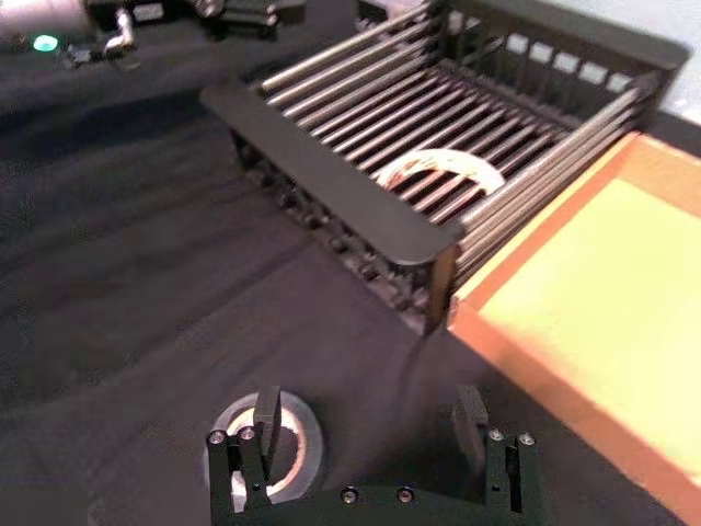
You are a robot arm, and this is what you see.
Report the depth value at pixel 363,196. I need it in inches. ~8.7 in
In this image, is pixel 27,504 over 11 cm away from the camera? Yes
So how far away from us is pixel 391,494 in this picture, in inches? ~4.6 in
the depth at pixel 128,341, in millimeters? ~284 mm
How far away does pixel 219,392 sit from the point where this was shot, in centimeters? ~25.6 cm
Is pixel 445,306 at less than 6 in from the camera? No
